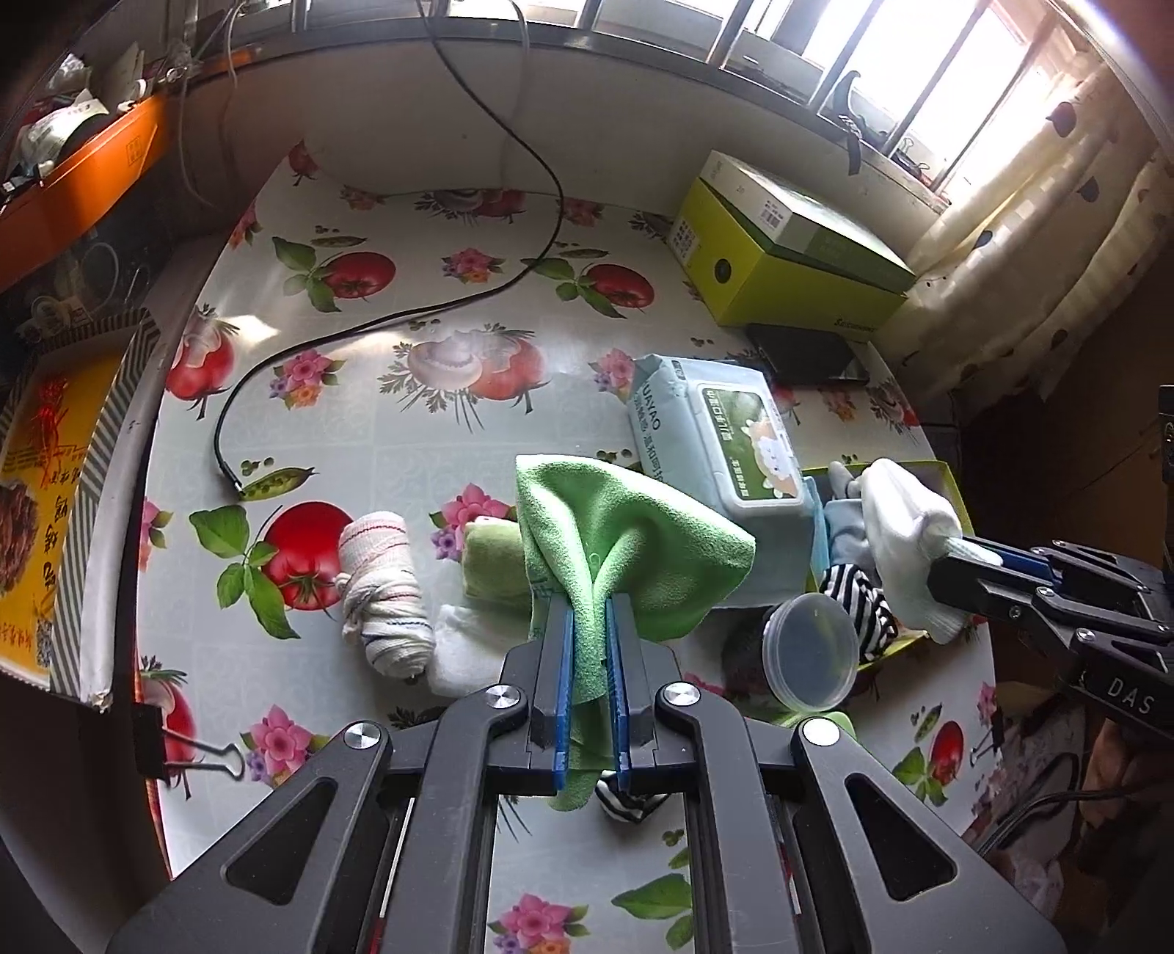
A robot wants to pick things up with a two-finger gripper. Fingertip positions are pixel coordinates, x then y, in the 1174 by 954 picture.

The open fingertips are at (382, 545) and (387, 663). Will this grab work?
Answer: No

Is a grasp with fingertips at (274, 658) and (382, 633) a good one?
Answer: No

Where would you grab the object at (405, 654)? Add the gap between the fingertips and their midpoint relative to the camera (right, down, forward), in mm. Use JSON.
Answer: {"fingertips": [[328, 616], [440, 588]], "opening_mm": 66, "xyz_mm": [-108, 59, 221]}

